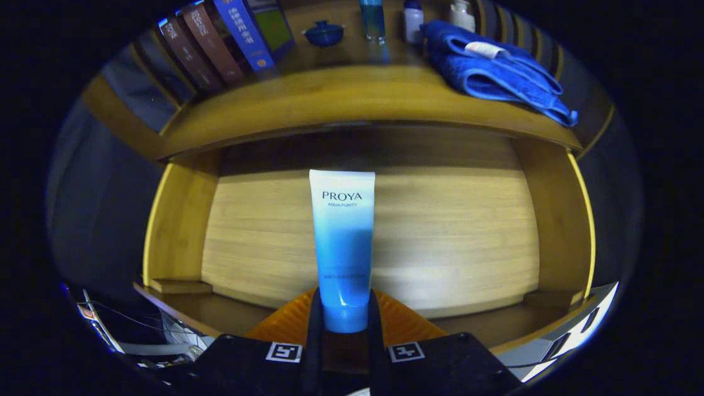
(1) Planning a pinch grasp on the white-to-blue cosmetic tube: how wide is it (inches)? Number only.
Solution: 1.3
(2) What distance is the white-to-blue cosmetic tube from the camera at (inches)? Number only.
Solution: 4.7
